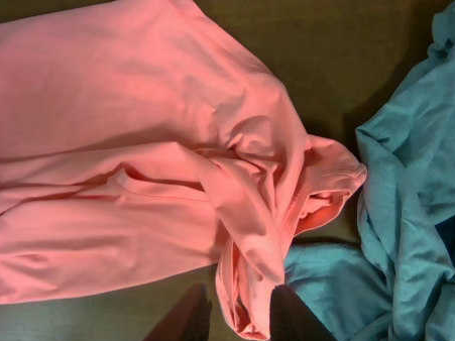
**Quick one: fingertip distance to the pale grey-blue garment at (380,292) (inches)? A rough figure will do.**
11 in, roughly.

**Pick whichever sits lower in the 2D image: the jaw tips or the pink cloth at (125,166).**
The jaw tips are lower in the 2D image.

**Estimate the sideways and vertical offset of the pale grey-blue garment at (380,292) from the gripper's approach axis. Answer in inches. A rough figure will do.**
You'd move 6 in right and 7 in down.

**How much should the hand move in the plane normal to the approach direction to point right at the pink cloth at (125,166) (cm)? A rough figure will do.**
Go 12 cm left and 6 cm down.

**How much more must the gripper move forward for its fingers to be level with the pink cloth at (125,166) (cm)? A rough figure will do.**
About 25 cm along the axis.

